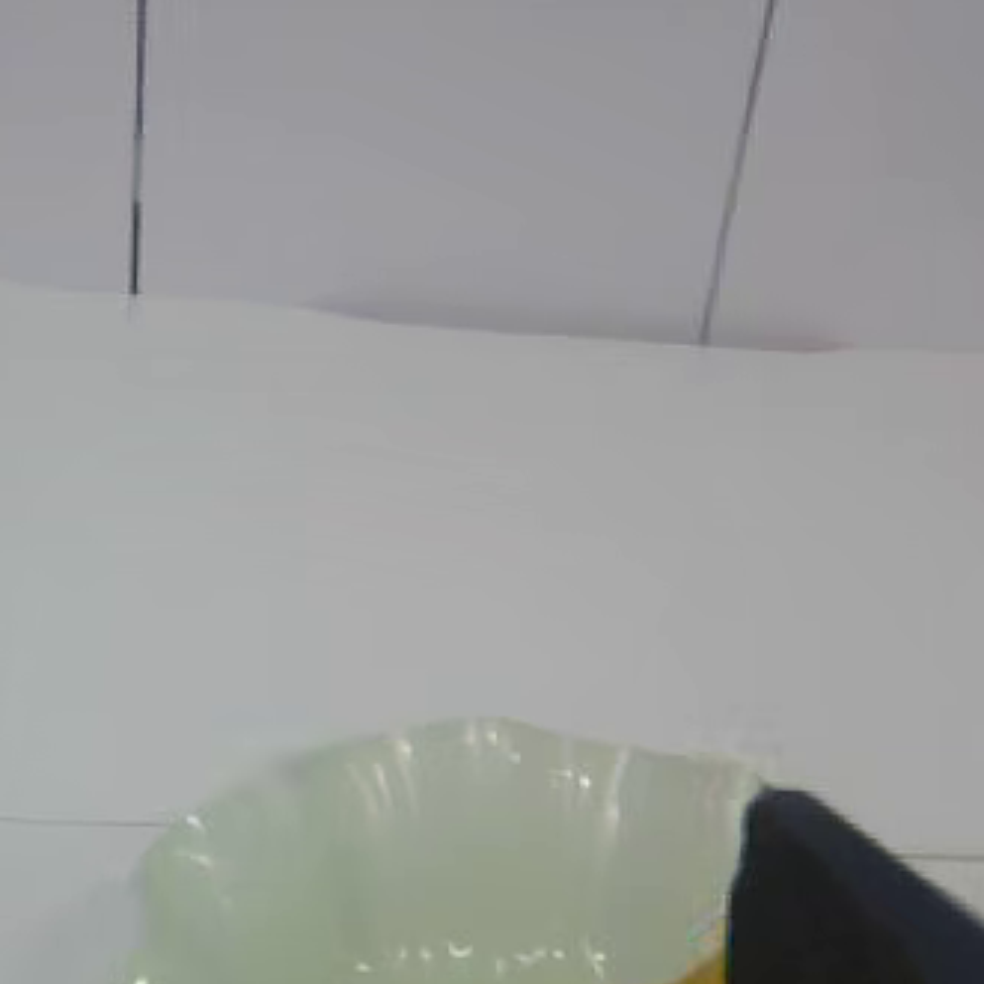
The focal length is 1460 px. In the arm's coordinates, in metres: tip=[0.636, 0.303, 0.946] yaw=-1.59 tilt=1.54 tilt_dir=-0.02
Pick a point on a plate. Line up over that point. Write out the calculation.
Plate: at (251, 860)
Where the gripper would land: below the image
Error right in the image ≈ 0.002 m
Error up in the image ≈ 0.200 m
Image right, in the arm's axes = (cos(yaw), sin(yaw)) = (cos(-1.59), sin(-1.59)) = (-0.019, -1.000)
Image up, in the arm's axes = (-sin(yaw), cos(yaw)) = (1.000, -0.019)
Move = error right * image right + error up * image up = 0.002 * (-0.019, -1.000) + 0.200 * (1.000, -0.019) = (0.200, -0.006) m
Target = tip + move = (0.636, 0.303) + (0.200, -0.006) = (0.836, 0.297) m
Distance to move = sqrt(0.200^2 + (-0.006)^2) = 0.200 m
Lined up to begin with (within 0.02 m)? 0.200 >= 0.02, so no
